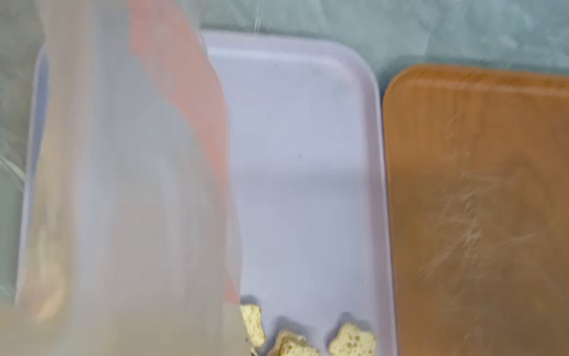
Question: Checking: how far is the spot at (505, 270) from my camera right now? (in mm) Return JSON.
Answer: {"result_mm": 328}

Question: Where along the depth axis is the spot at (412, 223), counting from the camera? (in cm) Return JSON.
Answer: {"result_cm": 31.6}

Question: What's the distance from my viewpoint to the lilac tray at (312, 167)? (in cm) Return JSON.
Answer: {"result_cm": 30.4}

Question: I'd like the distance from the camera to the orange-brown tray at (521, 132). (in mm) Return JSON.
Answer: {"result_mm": 360}

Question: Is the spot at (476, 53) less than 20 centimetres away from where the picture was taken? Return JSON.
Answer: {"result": false}

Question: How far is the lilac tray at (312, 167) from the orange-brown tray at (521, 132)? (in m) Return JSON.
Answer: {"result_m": 0.161}

